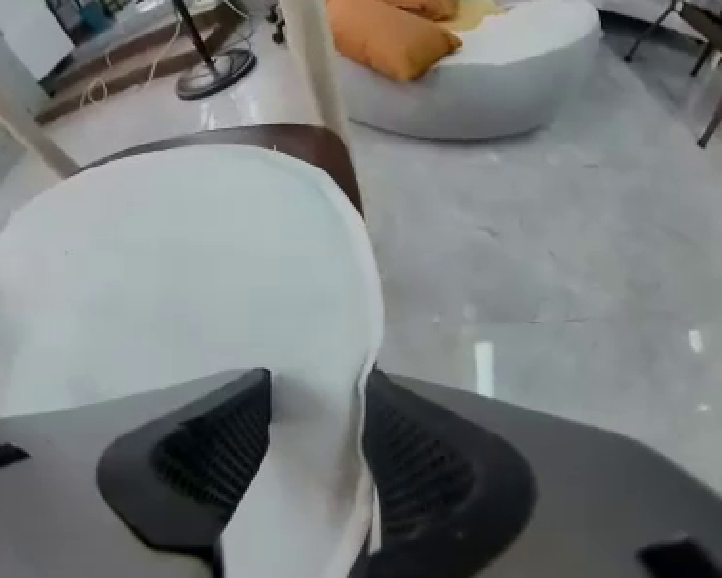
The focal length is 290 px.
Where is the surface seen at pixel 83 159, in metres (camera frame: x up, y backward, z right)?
(0.571, -0.948, -1.372)

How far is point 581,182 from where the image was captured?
2.065ft

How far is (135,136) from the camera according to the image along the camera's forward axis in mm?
928

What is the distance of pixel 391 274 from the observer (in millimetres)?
604

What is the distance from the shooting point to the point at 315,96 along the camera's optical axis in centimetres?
17.3

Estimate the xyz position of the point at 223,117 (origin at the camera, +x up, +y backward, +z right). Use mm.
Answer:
(633, -882, -516)

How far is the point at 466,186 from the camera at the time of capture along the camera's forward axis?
0.649 meters

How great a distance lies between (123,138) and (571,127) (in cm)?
176.6

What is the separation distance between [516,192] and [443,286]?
11.86 inches

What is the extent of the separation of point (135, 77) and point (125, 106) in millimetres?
246

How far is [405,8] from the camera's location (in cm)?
54.6

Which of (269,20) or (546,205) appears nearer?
(546,205)

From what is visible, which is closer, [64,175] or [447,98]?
[64,175]

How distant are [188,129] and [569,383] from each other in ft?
4.517

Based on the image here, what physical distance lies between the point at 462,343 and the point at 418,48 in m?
0.589

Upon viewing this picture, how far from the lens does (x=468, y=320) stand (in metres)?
0.559

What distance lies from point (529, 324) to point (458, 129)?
0.473 meters

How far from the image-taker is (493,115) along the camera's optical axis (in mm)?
586

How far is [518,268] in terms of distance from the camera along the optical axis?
1.895 ft

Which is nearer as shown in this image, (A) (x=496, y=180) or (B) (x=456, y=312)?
(B) (x=456, y=312)

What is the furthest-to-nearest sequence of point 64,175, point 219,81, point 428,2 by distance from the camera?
point 219,81 > point 428,2 > point 64,175

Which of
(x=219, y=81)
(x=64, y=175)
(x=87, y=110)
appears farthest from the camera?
(x=87, y=110)

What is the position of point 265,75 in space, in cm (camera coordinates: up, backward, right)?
(88.8, -95.7, -39.1)
